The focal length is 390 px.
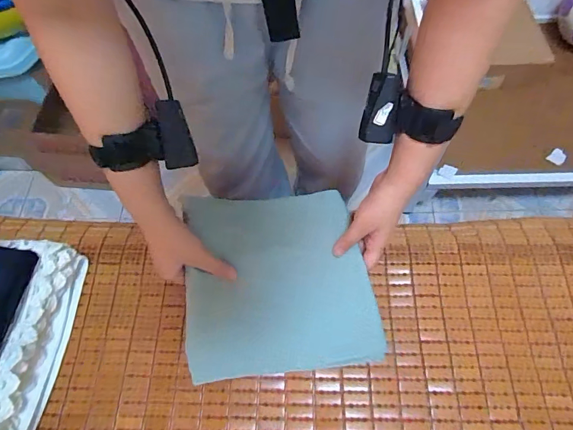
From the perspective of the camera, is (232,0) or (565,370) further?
(565,370)

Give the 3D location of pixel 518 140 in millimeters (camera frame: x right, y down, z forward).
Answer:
(838, -269, 1395)

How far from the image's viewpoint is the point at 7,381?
400 mm

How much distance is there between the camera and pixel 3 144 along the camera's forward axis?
1130mm

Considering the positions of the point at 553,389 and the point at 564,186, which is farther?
the point at 564,186

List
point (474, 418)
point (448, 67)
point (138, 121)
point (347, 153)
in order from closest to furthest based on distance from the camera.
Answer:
1. point (448, 67)
2. point (138, 121)
3. point (474, 418)
4. point (347, 153)

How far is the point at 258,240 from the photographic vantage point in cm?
49.6

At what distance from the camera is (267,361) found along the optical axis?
45.1 cm

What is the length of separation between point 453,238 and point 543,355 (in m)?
0.169

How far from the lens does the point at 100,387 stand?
0.456 meters

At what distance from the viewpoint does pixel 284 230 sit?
0.504 m

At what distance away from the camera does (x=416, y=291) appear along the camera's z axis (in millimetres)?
493

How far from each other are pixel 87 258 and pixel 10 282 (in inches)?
3.64

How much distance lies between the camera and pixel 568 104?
1.341 m

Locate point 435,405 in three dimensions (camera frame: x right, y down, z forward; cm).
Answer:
(16.9, 21.5, 43.7)

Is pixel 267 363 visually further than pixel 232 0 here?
Yes

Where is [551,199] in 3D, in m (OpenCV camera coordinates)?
(0.805, -0.046, 1.173)

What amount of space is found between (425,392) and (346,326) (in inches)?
4.45

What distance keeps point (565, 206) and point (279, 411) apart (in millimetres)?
1126

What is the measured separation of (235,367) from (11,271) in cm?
28.1

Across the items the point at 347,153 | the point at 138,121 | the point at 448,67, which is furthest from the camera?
the point at 347,153

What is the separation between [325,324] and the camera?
46.4 centimetres

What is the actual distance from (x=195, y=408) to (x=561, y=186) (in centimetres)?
122.6
